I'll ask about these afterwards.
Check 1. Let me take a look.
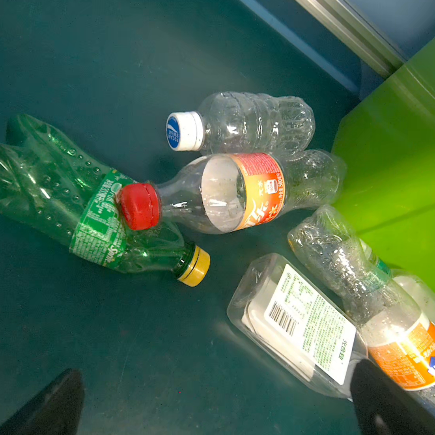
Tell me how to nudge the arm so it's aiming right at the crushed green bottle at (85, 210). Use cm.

7.5 to the left and 1.8 up

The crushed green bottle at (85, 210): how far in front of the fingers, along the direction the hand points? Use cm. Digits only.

8.1

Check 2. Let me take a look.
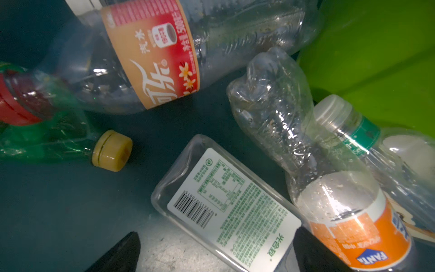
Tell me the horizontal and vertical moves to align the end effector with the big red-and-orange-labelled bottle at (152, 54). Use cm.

3.6 to the left and 9.1 up

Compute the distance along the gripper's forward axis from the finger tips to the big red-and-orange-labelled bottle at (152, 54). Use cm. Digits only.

4.3

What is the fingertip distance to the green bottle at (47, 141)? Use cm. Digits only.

12.9

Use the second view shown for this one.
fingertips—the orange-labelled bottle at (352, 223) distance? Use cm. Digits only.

9.3

